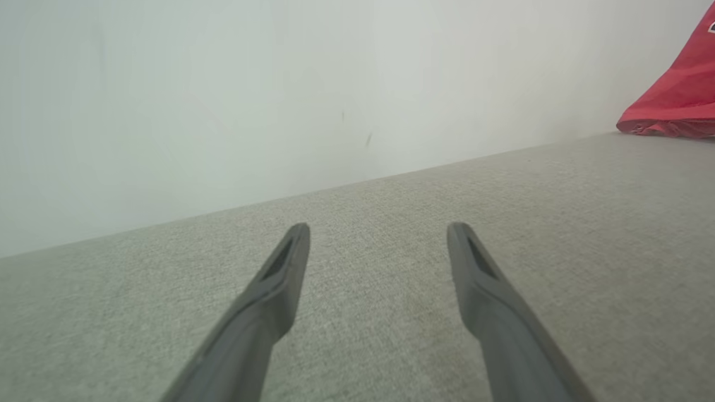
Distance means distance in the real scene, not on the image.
Input: Distance of pixel (342,56) relative to pixel (69,119)?
Output: 0.300 m
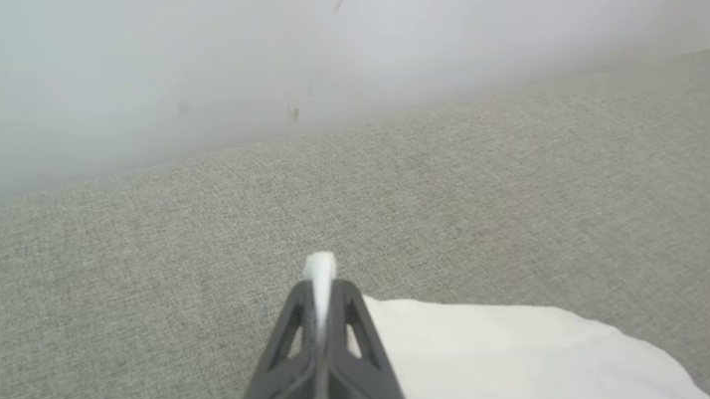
Input: Distance of pixel (335,51) relative to the pale wall seen at (76,24)?
Output: 0.186 m
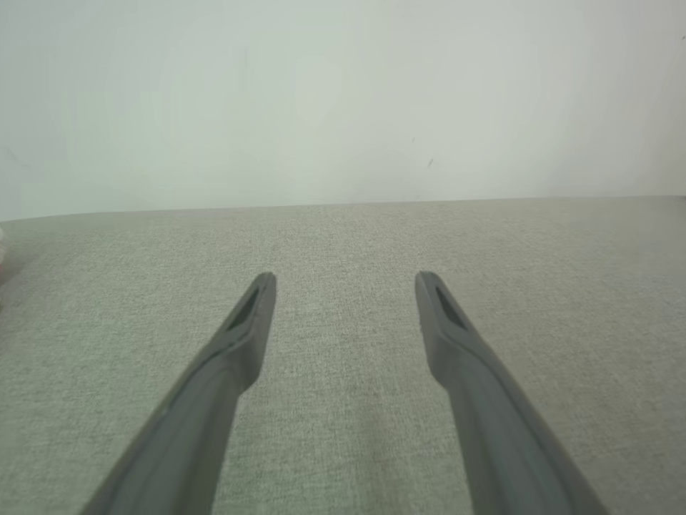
Input: Distance of pixel (221,89) relative to the plain pale wall seen at (341,94)?
Output: 0.161 m
